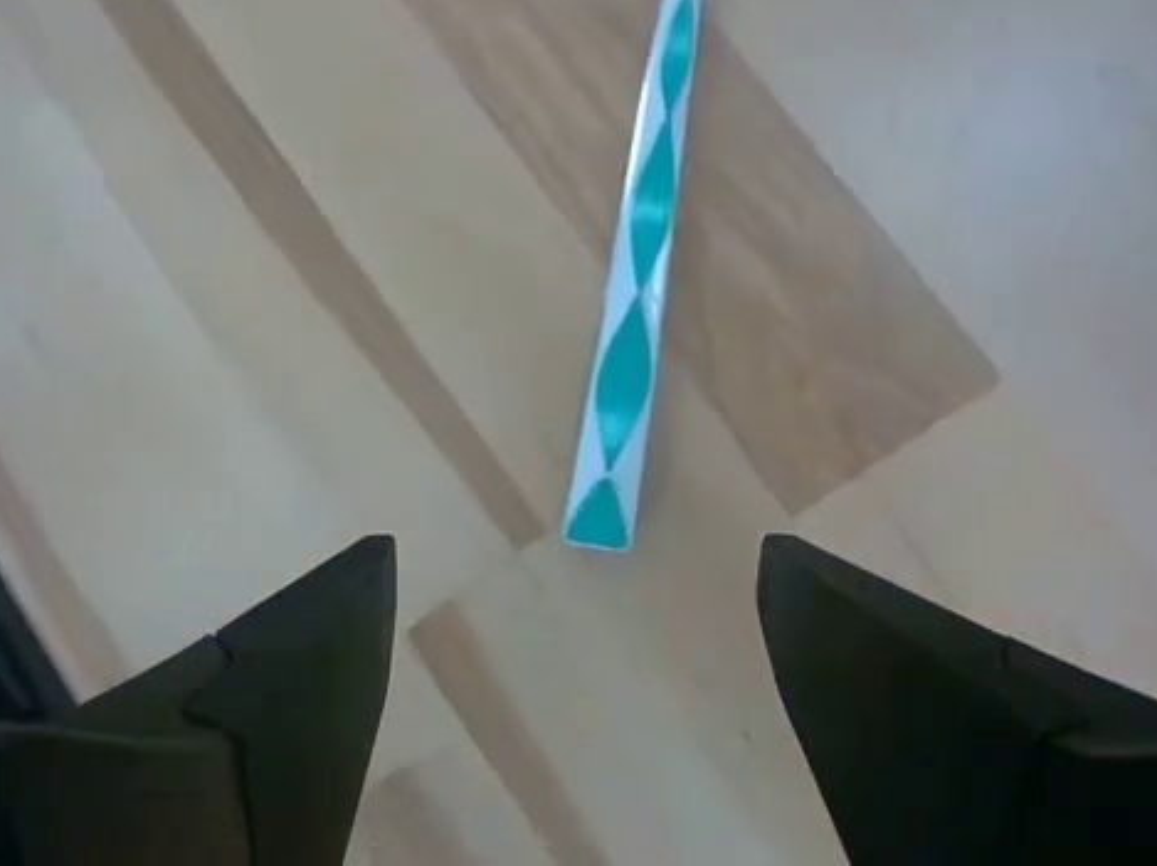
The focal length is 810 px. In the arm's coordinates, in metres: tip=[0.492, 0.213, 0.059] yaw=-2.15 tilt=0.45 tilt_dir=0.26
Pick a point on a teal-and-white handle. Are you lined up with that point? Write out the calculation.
Teal-and-white handle: pixel (635, 302)
Spot straight below the gripper: (655, 500)
Gap right in the image: about -0.002 m
Gap up in the image: about 0.040 m
Image right, in the arm's axes = (cos(yaw), sin(yaw)) = (cos(-2.15), sin(-2.15)) = (-0.547, -0.837)
Image up, in the arm's axes = (-sin(yaw), cos(yaw)) = (0.837, -0.547)
Move = gap right * image right + gap up * image up = -0.002 * (-0.547, -0.837) + 0.040 * (0.837, -0.547) = (0.035, -0.020) m
Target = tip + move = (0.492, 0.213) + (0.035, -0.020) = (0.527, 0.193) m
Distance to move = sqrt(0.035^2 + (-0.020)^2) = 0.040 m
Lined up (within 0.02 m)? 0.040 >= 0.02, so no
